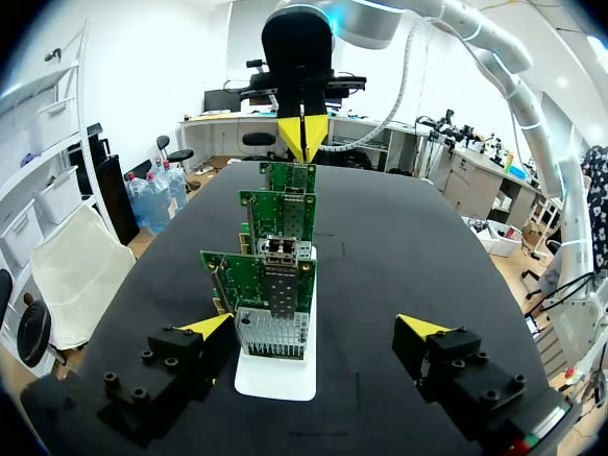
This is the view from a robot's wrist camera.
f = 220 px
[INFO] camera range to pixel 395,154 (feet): 8.6
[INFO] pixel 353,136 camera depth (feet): 8.7
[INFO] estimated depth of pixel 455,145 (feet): 5.4
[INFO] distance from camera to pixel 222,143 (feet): 10.0
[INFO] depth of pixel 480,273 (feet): 1.0
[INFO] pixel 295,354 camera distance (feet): 0.6
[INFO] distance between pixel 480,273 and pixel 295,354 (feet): 1.2
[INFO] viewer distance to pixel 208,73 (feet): 8.0
